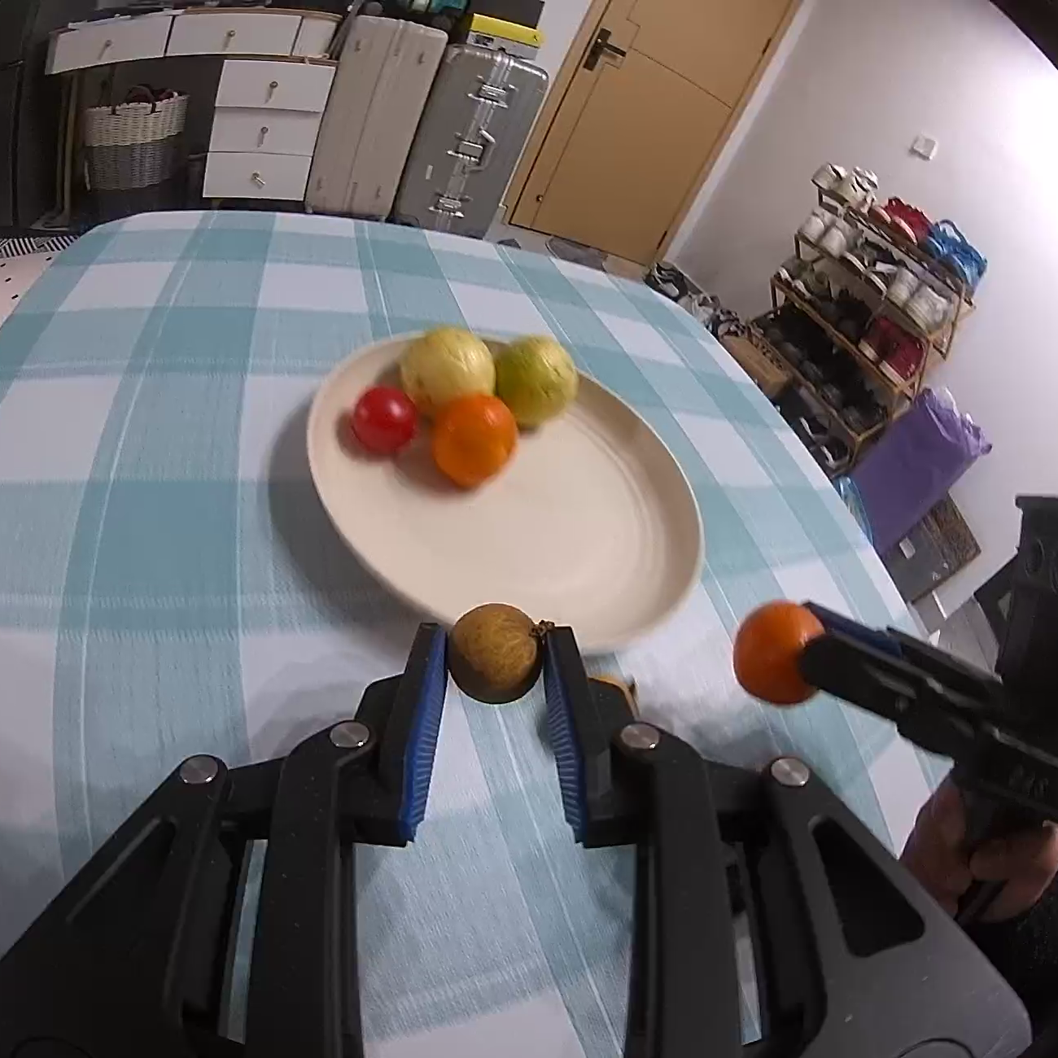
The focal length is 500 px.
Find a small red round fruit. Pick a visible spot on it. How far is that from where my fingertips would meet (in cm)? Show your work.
Where the fingertips would meet: pixel (496, 639), depth ≈ 13.1 cm
Small red round fruit: pixel (385, 418), depth ≈ 22.2 cm
Forward = object depth - fingertip depth = 22.2 - 13.1 = 9.1 cm
Right of the fingertips ≈ -5.1 cm
Down from the fingertips ≈ -7.6 cm
Distance = √(forward² + right² + down²) = √(9.1² + (-5.1)² + (-7.6)²) = 12.9 cm
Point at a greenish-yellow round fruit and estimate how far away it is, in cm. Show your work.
Location: (538, 379)
Opposite edges: (512, 341), (558, 415)
Span in the image = √((558 - 512)² + (415 - 341)²) = 87 px
Physical span ≈ 4.8 cm
Distance = focal length · physical span / span in the image = 500 · 4.8 / 87 = 27.6 cm
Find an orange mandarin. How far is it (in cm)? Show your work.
Location: (474, 440)
Opposite edges: (432, 462), (512, 417)
Span in the image = √((512 - 432)² + (462 - 417)²) = 92 px
Physical span ≈ 4.2 cm
Distance = focal length · physical span / span in the image = 500 · 4.2 / 92 = 22.8 cm
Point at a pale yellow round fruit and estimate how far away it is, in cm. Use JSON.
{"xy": [446, 367], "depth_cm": 23.4}
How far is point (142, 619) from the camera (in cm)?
14.7
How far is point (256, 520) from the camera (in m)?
0.19
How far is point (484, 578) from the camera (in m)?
0.21
